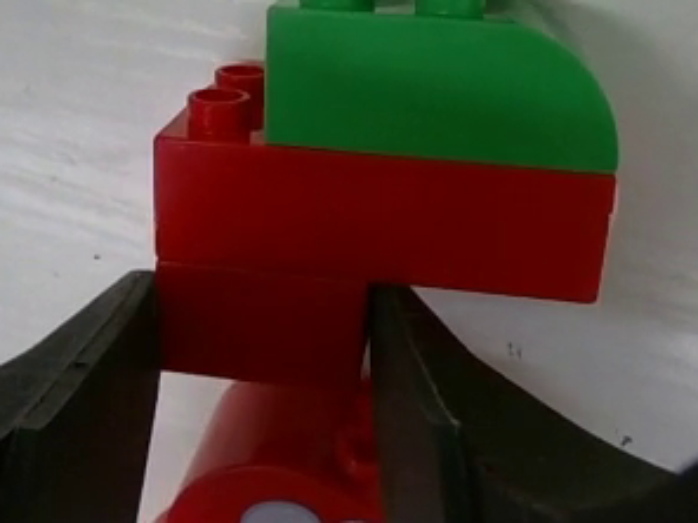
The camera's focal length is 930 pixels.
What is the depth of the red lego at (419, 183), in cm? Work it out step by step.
Physical size ≈ 6.3 cm
Edge pixels: (153, 158), (613, 202)
Size in the image = √((613 − 153)² + (202 − 158)²) = 462 px
Distance = focal length × physical size ÷ size in the image = 930 × 6.3 ÷ 462 = 12.7 cm
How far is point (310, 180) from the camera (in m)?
0.129
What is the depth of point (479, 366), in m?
0.102
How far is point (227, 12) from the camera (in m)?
0.155
